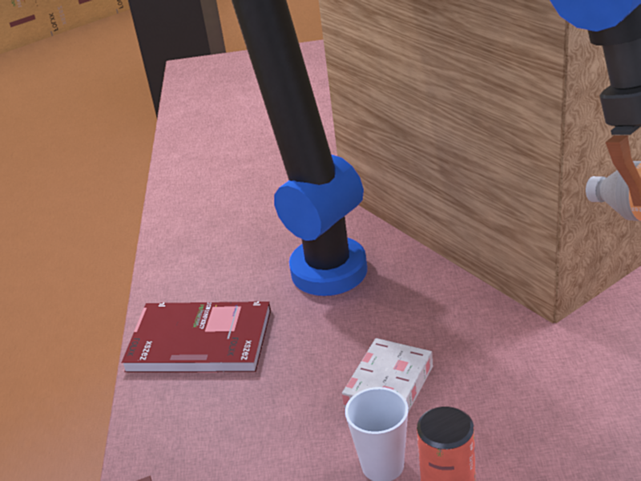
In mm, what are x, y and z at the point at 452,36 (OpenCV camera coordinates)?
(181, -280, 1274)

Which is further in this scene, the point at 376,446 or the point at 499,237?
the point at 499,237

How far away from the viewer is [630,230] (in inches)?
54.79

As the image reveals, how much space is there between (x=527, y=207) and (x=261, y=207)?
57.7 centimetres

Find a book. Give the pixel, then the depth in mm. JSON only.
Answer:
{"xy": [198, 337], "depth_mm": 1409}

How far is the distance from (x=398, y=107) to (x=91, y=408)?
124.7 cm

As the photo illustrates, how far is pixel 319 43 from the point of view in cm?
228.7

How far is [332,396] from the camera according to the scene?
51.29 inches

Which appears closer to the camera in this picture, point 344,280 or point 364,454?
point 364,454

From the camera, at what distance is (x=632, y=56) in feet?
3.127

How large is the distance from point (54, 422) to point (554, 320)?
4.504 ft

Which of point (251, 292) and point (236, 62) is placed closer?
point (251, 292)

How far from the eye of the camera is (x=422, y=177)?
4.859ft

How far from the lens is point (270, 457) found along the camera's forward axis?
1.225 meters

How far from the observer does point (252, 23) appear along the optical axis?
128.5 centimetres

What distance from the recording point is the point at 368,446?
1124 mm

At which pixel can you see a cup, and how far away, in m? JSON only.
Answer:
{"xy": [379, 446], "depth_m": 1.119}

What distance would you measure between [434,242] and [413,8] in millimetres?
402

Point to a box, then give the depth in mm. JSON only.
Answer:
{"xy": [391, 370], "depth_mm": 1287}

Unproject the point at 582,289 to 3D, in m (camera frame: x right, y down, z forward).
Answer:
(0.388, 0.073, 1.376)
